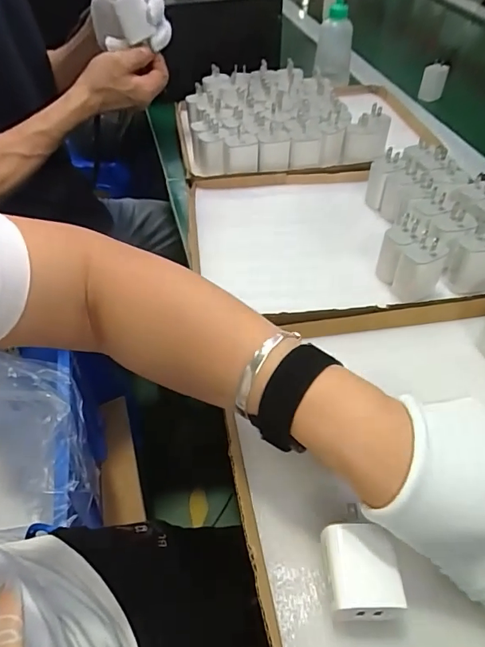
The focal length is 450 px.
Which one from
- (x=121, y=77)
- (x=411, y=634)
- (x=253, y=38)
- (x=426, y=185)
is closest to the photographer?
(x=411, y=634)

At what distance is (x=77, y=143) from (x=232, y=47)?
0.69 m

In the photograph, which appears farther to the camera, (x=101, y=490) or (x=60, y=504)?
(x=101, y=490)

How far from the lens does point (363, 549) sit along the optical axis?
0.24 metres

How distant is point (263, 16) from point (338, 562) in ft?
2.75

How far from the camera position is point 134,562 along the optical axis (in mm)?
565

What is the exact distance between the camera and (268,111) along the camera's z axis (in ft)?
2.16

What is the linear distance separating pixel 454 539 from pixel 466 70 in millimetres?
1790

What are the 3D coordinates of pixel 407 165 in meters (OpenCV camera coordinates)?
(0.186, -0.173, 0.530)

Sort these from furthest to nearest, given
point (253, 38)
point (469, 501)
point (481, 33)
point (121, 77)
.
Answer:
point (481, 33)
point (253, 38)
point (121, 77)
point (469, 501)

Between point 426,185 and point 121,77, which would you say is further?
point 121,77

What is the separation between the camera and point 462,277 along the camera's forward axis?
445mm

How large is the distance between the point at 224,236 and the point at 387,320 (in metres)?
0.22

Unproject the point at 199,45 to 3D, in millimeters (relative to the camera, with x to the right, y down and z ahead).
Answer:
(-73, -466, 823)

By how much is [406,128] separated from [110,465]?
2.713 feet

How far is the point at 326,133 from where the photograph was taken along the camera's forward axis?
62.7 cm

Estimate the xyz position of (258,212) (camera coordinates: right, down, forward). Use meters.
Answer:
(0.020, -0.131, 0.565)

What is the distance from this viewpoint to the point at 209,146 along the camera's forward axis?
59.8 centimetres

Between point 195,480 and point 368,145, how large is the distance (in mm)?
868

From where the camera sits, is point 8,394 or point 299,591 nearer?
point 299,591

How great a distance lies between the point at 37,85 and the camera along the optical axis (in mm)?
749

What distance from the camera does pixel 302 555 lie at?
0.27m

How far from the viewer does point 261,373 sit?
0.835 feet
